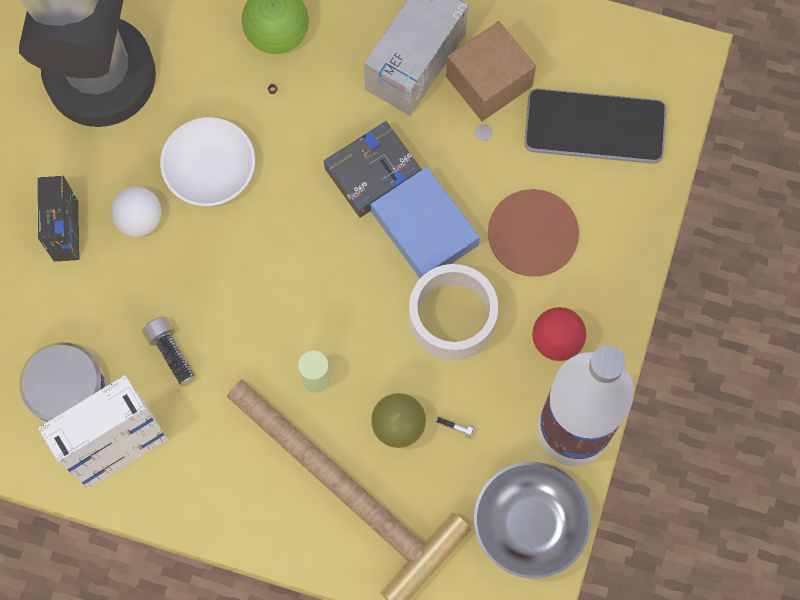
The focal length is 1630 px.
* **the box seen at [371, 167]-the bottle seen at [585, 406] closer to camera:** the bottle
* **the box seen at [371, 167] / the ball seen at [136, 211] distance:** 26 cm
* **3D distance between the bottle seen at [585, 406] and the spot at [398, 393]:** 25 cm
* **the spot at [567, 112] depth estimate:** 180 cm
